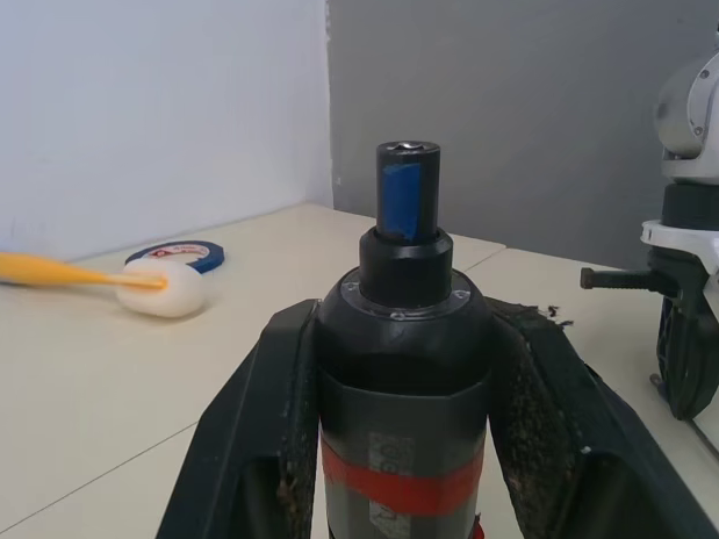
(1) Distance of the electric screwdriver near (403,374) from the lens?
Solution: About 0.074 m.
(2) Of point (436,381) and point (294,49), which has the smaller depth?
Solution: Point (436,381).
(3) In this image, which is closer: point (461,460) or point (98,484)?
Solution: Point (461,460).
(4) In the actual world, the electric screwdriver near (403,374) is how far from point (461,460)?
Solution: About 0.024 m.
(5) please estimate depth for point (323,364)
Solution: About 0.080 m.
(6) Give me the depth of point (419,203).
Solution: About 0.073 m.
